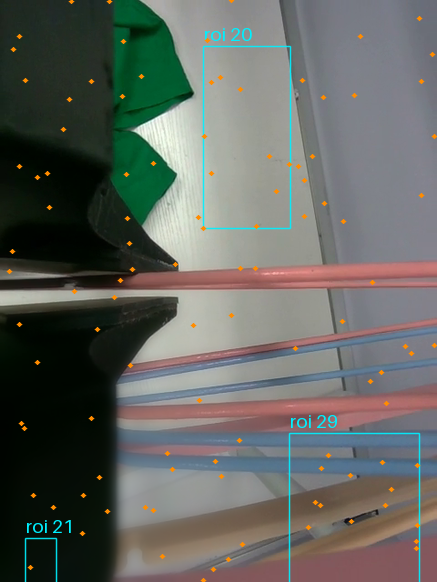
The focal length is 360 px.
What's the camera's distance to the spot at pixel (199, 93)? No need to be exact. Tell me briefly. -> Estimated at 49cm.
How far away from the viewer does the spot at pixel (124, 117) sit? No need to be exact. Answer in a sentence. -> It's 45cm away.
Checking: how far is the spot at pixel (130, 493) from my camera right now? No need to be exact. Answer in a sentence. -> It's roughly 43cm from the lens.
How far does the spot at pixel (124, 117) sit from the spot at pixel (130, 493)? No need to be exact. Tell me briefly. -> roughly 47cm
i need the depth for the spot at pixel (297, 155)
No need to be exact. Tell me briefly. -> Estimated at 53cm.
